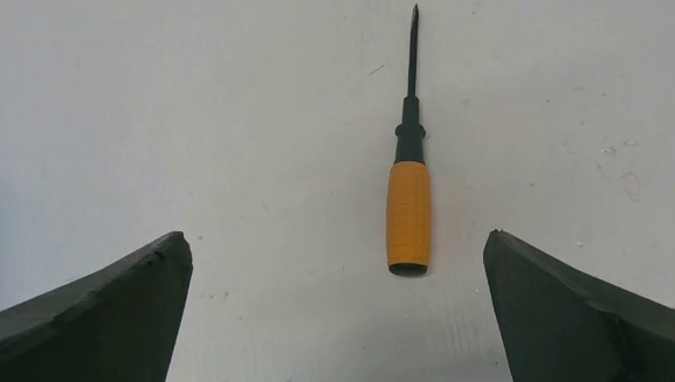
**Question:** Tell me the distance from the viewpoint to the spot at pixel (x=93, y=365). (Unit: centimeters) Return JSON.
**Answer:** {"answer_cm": 9.2}

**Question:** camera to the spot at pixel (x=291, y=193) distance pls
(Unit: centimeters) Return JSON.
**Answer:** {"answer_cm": 28.9}

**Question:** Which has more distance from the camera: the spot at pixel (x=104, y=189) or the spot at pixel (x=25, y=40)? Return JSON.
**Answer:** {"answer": "spot at pixel (x=25, y=40)"}

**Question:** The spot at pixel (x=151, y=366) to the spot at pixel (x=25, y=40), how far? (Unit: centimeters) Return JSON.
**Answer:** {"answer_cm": 40.7}

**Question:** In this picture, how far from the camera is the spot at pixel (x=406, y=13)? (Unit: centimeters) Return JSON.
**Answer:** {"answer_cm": 30.4}

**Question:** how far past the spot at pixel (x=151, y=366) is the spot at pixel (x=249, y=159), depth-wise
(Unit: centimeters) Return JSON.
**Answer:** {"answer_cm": 18.7}

